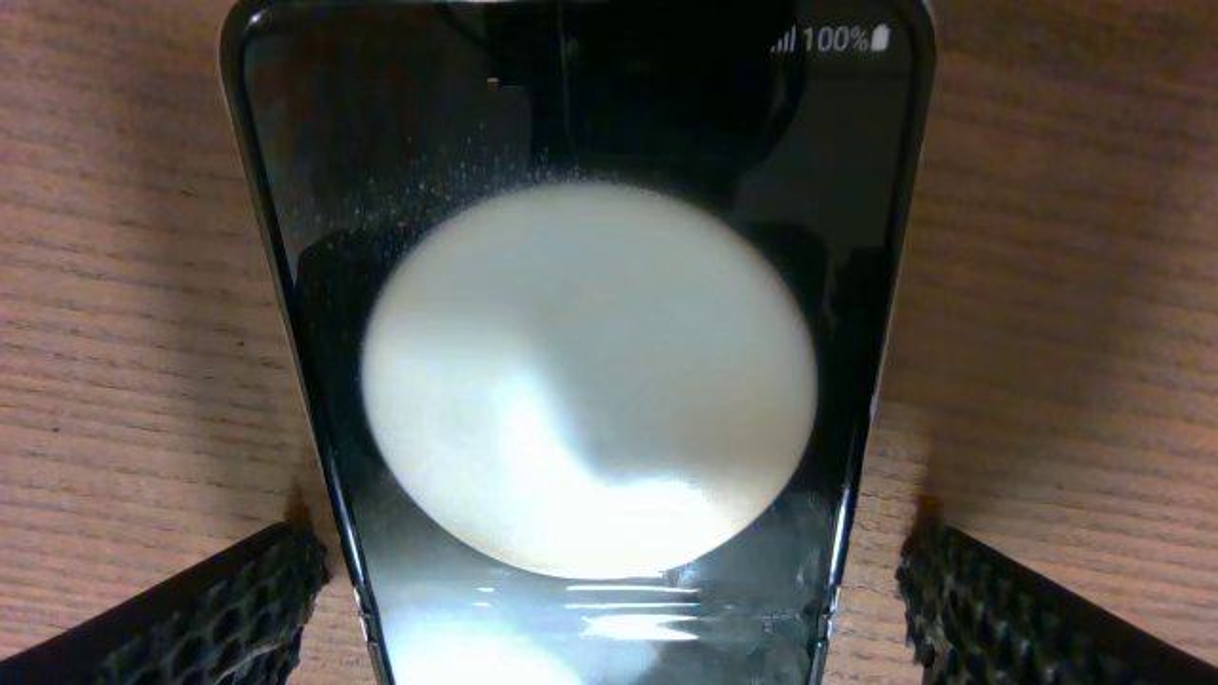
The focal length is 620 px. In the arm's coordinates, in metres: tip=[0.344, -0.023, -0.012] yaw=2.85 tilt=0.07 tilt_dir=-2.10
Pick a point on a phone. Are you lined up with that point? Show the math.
Phone: pixel (415, 107)
Spot straight below the gripper: (607, 561)
Error right in the picture ≈ -0.021 m
Error up in the picture ≈ 0.065 m
Picture right, in the arm's axes = (cos(yaw), sin(yaw)) = (cos(2.85), sin(2.85)) = (-0.958, 0.287)
Picture up, in the arm's axes = (-sin(yaw), cos(yaw)) = (-0.287, -0.958)
Move = error right × picture right + error up × picture up = -0.021 × (-0.958, 0.287) + 0.065 × (-0.287, -0.958) = (0.001, -0.068) m
Goal = tip + move = (0.344, -0.023) + (0.001, -0.068) = (0.345, -0.091) m
Length of the move = √(0.001² + (-0.068)²) = 0.068 m
Lined up (within 0.02 m)? 0.068 ≥ 0.02, so no
